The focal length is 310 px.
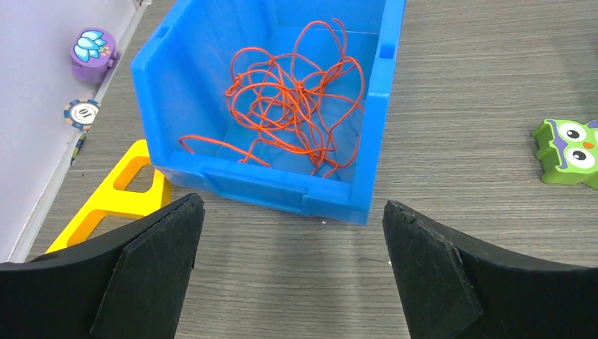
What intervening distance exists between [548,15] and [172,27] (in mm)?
373

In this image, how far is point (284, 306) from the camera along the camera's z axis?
0.208 m

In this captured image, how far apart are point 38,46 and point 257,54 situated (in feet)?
0.799

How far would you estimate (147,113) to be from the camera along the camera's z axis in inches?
7.57

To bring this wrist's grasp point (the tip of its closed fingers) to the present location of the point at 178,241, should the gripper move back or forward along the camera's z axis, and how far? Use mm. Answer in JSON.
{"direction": "back", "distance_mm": 31}

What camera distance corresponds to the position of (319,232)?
0.231 metres

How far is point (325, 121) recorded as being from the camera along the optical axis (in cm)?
27.7

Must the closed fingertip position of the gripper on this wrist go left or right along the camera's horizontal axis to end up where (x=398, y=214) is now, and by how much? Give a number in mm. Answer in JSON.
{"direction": "right", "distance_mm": 45}

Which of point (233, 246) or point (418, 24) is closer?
point (233, 246)

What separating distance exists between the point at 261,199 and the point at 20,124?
0.285 m

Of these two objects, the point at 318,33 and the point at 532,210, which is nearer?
the point at 532,210

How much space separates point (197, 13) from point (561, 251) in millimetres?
300

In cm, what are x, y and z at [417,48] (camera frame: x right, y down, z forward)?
(12.4, -12.7, 31.6)

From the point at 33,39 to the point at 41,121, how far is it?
0.088 meters

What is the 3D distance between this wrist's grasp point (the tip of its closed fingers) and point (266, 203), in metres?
0.073

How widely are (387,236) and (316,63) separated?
222 mm

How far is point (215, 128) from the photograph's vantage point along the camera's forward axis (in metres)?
0.260

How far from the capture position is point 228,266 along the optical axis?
226mm

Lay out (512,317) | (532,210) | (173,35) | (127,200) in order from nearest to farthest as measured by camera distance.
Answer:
(512,317)
(173,35)
(532,210)
(127,200)

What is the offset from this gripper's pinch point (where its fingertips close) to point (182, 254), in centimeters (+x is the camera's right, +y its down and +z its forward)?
(-4.4, 1.6, -2.7)

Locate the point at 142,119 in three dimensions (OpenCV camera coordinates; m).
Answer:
(-0.101, -0.033, 0.196)

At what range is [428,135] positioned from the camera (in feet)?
0.860

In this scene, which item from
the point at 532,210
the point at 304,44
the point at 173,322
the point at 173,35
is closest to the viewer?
the point at 173,322

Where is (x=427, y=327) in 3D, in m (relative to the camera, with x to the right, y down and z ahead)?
(0.042, 0.052, 0.099)

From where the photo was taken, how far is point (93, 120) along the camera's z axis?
1.039 ft

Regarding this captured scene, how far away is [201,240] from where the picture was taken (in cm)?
23.9

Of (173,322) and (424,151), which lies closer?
(173,322)
